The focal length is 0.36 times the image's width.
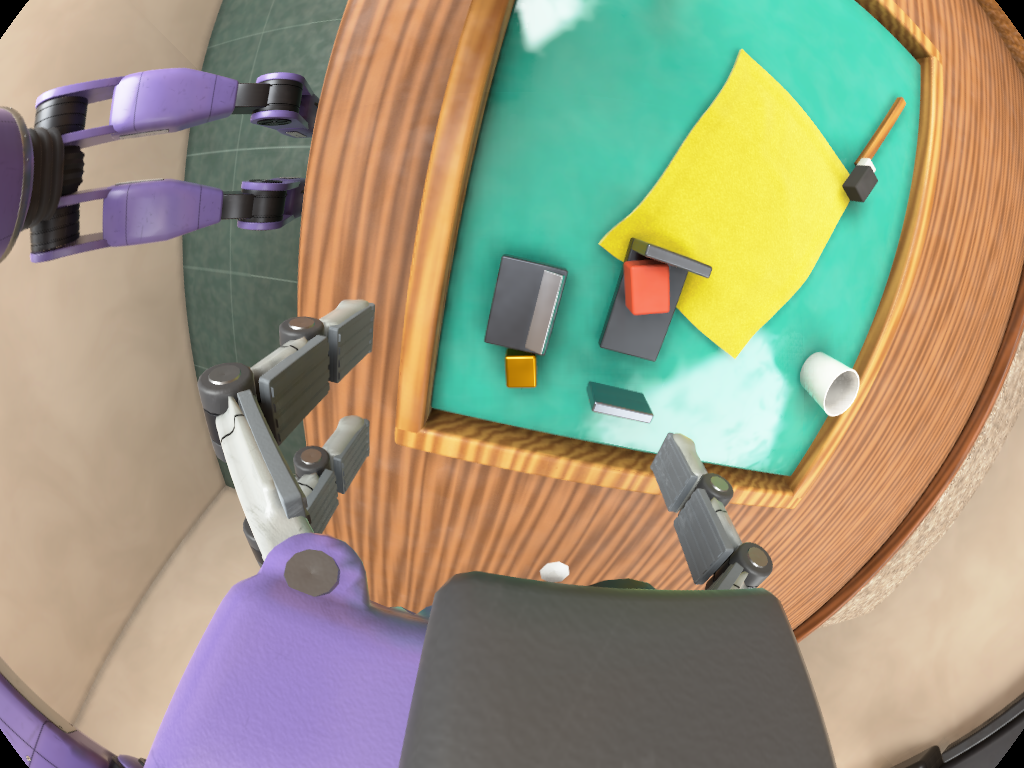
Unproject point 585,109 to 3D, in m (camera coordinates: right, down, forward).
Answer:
(0.059, -0.221, 0.239)

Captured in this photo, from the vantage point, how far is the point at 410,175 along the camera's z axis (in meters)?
0.29

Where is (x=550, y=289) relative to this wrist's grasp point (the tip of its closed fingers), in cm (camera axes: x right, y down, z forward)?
(2.8, -9.1, 13.7)

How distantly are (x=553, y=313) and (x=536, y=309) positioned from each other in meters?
0.01

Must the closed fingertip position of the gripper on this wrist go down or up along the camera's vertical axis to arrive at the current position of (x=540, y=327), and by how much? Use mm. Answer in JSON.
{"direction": "up", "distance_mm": 62}

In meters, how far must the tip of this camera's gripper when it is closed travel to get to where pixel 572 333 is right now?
0.19

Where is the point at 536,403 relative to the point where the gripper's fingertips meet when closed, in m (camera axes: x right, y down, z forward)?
(0.021, 0.004, 0.212)

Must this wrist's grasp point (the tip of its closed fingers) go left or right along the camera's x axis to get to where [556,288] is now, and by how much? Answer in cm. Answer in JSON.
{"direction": "right", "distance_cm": 3.2}

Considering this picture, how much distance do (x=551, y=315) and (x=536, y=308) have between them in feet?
0.05

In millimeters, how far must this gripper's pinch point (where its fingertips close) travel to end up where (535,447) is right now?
228

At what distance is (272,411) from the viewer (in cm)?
7.8

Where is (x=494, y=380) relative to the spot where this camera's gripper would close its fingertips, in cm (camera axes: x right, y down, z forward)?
(-2.0, -1.8, 20.3)

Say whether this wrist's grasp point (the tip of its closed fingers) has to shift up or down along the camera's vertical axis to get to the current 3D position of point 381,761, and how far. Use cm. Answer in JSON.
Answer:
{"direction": "down", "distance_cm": 2.1}

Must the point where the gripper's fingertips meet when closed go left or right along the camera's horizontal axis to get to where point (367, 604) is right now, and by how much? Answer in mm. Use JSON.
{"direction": "left", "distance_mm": 21}

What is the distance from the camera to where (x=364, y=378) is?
0.40 meters

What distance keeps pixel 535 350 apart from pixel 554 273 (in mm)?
68

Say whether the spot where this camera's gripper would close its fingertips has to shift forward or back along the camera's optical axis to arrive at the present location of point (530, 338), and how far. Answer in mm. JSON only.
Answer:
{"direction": "forward", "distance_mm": 161}

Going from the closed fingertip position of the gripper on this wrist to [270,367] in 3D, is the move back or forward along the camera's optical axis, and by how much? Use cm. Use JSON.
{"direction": "back", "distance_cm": 7.2}

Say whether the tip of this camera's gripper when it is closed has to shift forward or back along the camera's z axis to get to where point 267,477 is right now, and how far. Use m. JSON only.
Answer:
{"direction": "back", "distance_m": 0.102}

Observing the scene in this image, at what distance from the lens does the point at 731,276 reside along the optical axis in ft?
0.95
